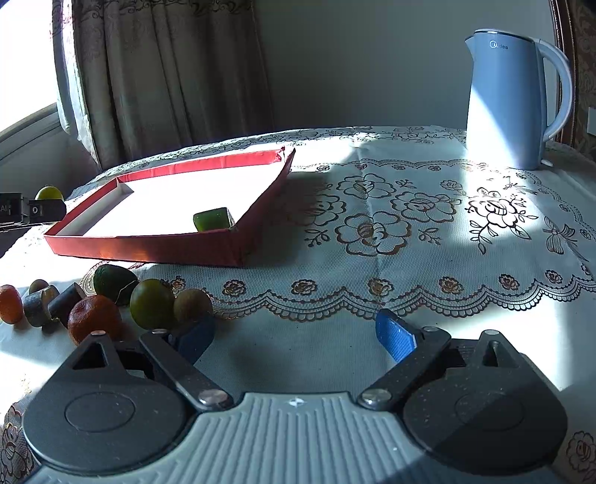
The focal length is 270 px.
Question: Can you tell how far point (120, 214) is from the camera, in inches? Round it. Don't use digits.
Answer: Fourteen inches.

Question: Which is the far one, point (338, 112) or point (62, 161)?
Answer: Point (338, 112).

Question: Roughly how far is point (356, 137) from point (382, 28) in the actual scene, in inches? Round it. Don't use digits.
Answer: Thirty-three inches.

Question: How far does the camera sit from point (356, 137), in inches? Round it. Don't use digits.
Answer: Nineteen inches.

